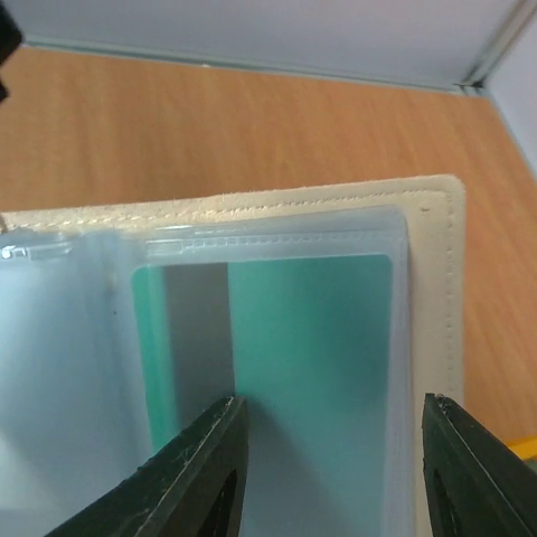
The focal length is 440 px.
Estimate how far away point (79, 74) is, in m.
0.43
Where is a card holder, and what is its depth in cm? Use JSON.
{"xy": [135, 329], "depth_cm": 9.3}
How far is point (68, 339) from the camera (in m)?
0.09
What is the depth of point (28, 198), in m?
0.35
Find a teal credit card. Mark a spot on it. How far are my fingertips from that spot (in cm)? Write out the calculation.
Where the fingertips would meet: pixel (335, 421), depth ≈ 9.5 cm
Teal credit card: pixel (289, 335), depth ≈ 9.2 cm
Forward = object depth - fingertip depth = 9.2 - 9.5 = -0.3 cm
Right of the fingertips ≈ -1.0 cm
Down from the fingertips ≈ -1.9 cm
Distance = sqrt(forward^2 + right^2 + down^2) = sqrt((-0.3)^2 + (-1.0)^2 + (-1.9)^2) = 2.2 cm
